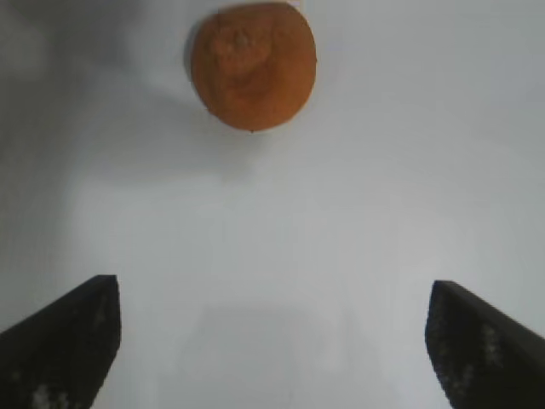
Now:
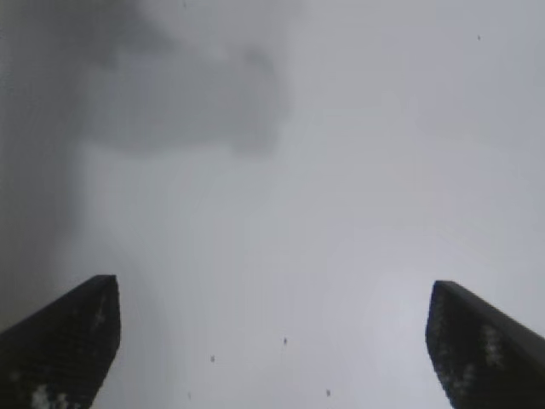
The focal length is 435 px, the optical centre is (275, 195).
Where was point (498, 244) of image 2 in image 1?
[522, 170]
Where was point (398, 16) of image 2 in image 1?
out of view
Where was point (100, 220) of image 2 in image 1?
[113, 132]
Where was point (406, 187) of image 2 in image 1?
[426, 108]
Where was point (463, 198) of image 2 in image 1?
[485, 121]
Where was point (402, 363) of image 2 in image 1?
[419, 296]
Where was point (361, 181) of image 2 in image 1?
[380, 100]
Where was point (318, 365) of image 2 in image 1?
[330, 295]
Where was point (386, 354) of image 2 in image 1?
[402, 285]
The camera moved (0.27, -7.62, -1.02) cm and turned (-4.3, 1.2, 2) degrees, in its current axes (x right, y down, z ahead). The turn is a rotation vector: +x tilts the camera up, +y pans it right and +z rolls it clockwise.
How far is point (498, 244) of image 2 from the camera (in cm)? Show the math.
Match in image 1: (522, 170)
Lens distortion: small
Corrected for the turn = (522, 170) rotated by (4.3, -1.2, -2) degrees = (510, 129)
Shift in y = 129 - 244 = -115 px
Pixels from centre = 129 - 195 = -66 px
Depth = (focal length * move down - pixels from centre * move ahead) / shift = (435 * (-7.62) - (-66) * (-1.02)) / (-115) = (-3314.7 - 67.32) / (-115) = -3382.02 / (-115) = 29.4 cm
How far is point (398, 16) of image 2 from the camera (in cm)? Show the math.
Match in image 1: out of view, so can't triangulate
Depth ~ 28.0 cm
